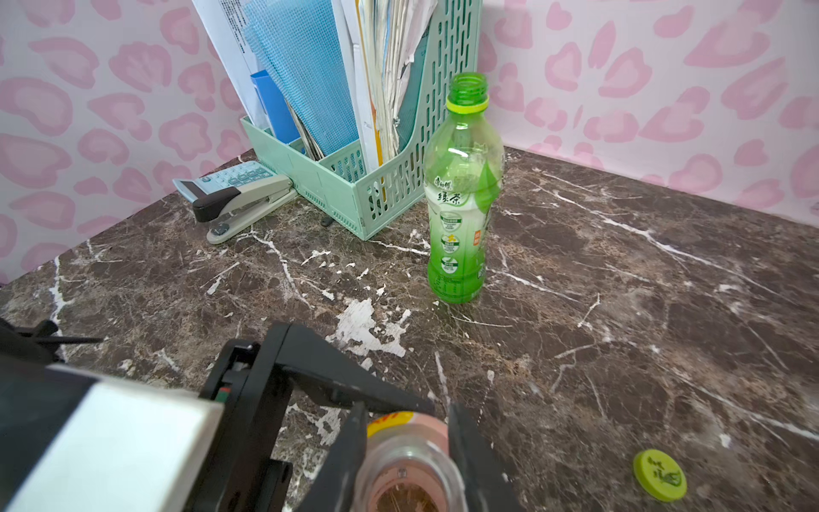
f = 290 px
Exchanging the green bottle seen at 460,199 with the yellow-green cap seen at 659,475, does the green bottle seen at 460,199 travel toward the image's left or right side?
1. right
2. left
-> 1
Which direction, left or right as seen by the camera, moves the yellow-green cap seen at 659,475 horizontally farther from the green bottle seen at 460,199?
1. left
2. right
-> 2
